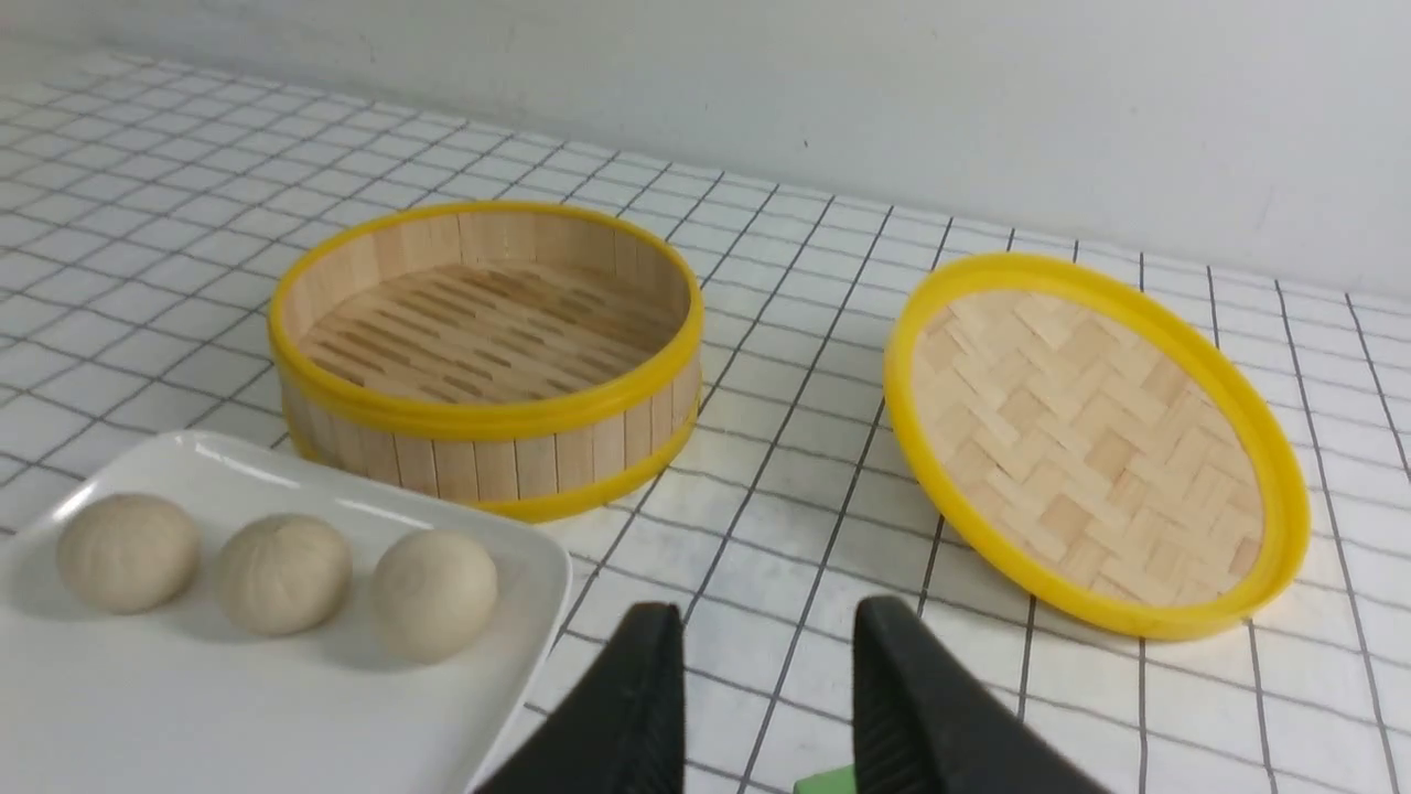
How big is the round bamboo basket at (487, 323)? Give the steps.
Physical size ≈ 20.3 cm
Opposite edges: (272, 353), (698, 367)
Size in the image = √((698 - 272)² + (367 - 353)²) = 426 px
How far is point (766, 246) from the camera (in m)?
0.726
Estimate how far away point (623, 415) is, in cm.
47.2
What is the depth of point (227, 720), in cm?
38.1
